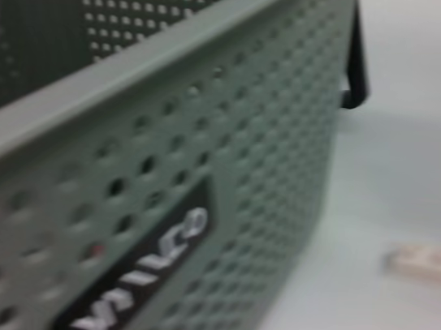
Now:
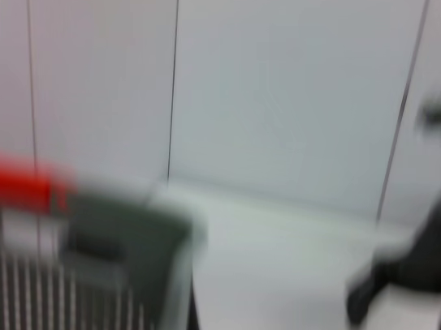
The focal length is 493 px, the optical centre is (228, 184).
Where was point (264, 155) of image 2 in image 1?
out of view
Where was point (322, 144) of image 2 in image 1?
out of view
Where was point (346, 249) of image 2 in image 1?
out of view
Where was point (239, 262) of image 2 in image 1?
[413, 51]
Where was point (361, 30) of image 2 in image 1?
out of view
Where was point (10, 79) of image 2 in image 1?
out of view
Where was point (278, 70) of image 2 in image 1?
out of view
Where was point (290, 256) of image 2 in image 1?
out of view
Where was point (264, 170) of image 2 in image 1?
out of view
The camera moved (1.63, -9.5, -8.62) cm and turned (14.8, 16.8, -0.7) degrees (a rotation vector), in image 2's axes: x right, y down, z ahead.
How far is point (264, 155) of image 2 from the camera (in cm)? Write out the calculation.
Same point in image 1: out of view, so can't triangulate
Depth ≈ 87.7 cm
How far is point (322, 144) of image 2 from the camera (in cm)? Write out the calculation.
Same point in image 1: out of view, so can't triangulate
Depth ≈ 84.4 cm
